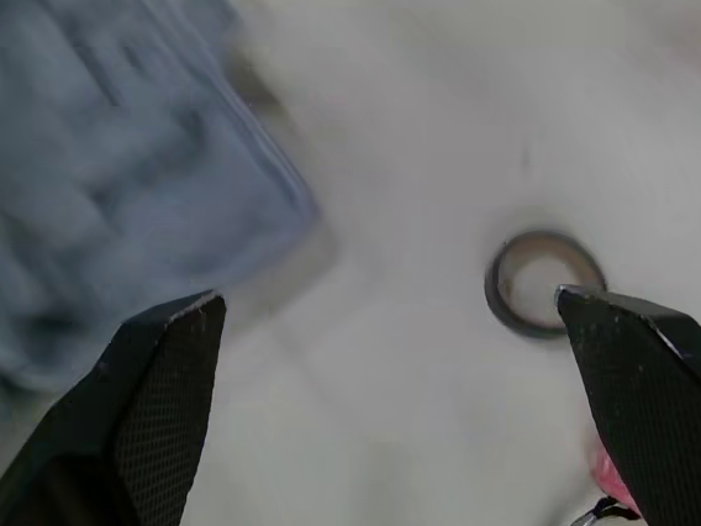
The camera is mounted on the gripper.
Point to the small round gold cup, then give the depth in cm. I can't spot any small round gold cup.
